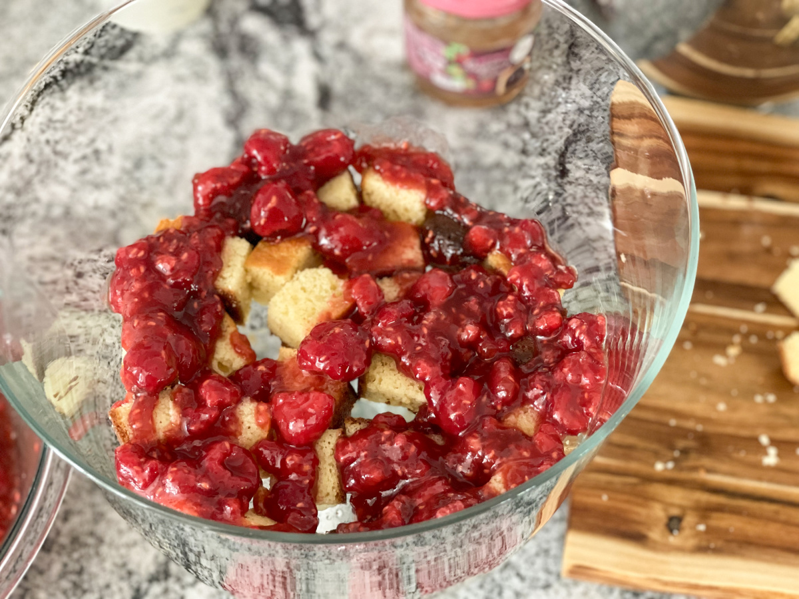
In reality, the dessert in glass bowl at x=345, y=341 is 18 cm wide.
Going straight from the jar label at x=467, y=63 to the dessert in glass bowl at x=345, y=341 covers 20 cm.
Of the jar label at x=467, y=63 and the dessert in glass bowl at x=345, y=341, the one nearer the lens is the dessert in glass bowl.
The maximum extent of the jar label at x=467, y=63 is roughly 6 cm.
